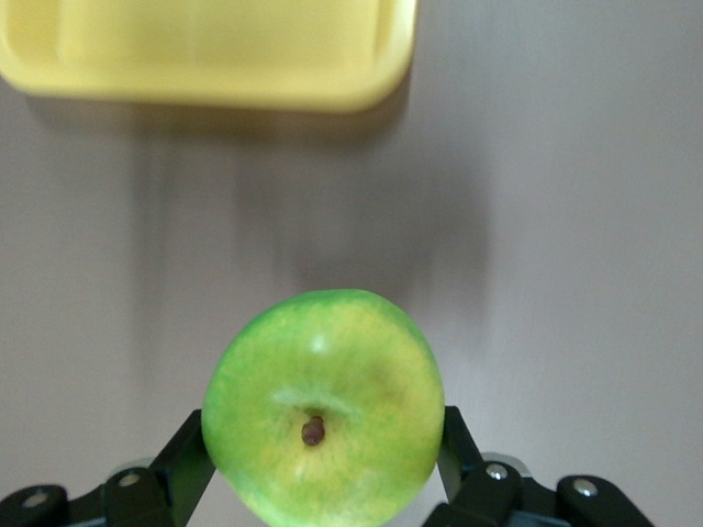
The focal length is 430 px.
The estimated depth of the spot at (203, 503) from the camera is 27.3 centimetres.
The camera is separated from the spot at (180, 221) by 27.5 centimetres.
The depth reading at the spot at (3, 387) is 29.8 centimetres.
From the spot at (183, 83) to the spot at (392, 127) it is 12.2 centimetres.
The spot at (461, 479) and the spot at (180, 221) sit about 23.1 centimetres from each other.
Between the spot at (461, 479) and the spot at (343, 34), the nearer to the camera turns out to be the spot at (461, 479).
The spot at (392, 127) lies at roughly 25.3 centimetres from the camera.
